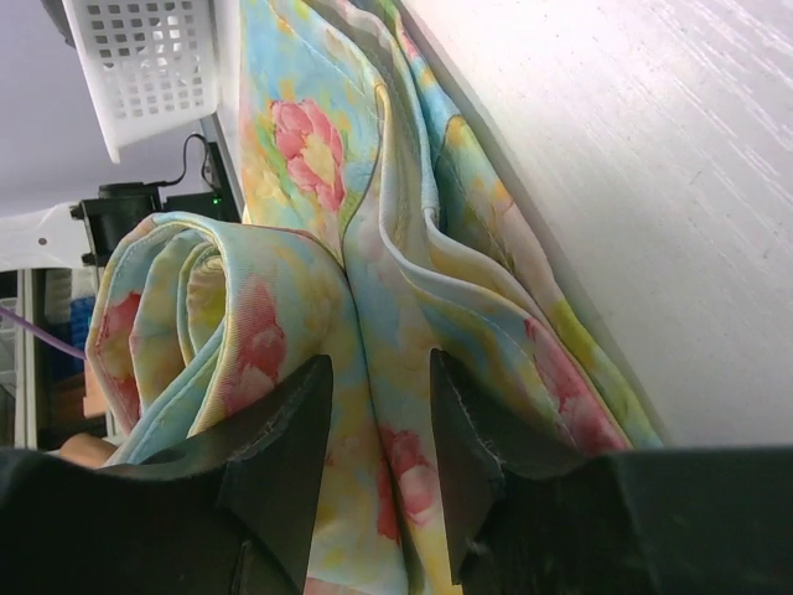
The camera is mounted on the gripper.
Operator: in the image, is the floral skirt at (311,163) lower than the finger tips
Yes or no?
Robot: no
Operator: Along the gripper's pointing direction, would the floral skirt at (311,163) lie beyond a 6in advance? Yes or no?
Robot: no
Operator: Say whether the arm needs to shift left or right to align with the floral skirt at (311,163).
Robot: left
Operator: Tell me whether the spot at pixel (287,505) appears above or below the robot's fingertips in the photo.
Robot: below
